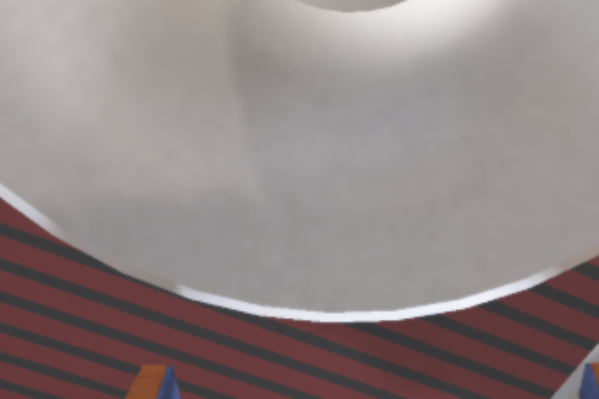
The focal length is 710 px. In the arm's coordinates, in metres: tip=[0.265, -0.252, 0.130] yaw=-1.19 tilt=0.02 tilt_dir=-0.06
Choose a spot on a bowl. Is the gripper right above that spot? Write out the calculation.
Bowl: at (342, 18)
Spot straight below the gripper: (377, 184)
Offset right in the picture ≈ -0.010 m
Offset up in the picture ≈ 0.058 m
Picture right, in the arm's axes = (cos(yaw), sin(yaw)) = (cos(-1.19), sin(-1.19)) = (0.372, -0.928)
Picture up, in the arm's axes = (-sin(yaw), cos(yaw)) = (0.928, 0.372)
Move = offset right × picture right + offset up × picture up = -0.010 × (0.372, -0.928) + 0.058 × (0.928, 0.372) = (0.050, 0.031) m
New position = tip + move = (0.265, -0.252) + (0.050, 0.031) = (0.315, -0.221) m
Distance to move = √(0.050² + 0.031²) = 0.059 m
Lined up (within 0.02 m)? 0.059 ≥ 0.02, so no
